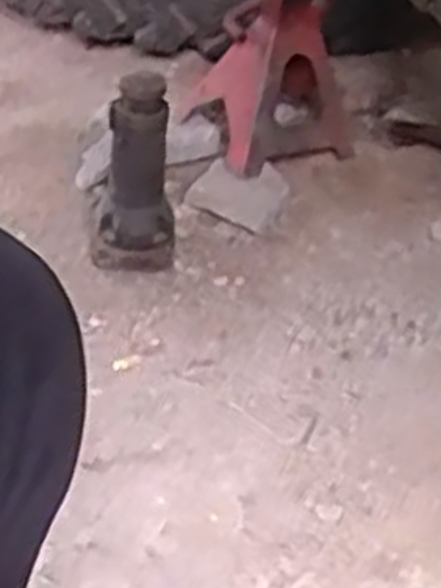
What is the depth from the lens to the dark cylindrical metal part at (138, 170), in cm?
108.0
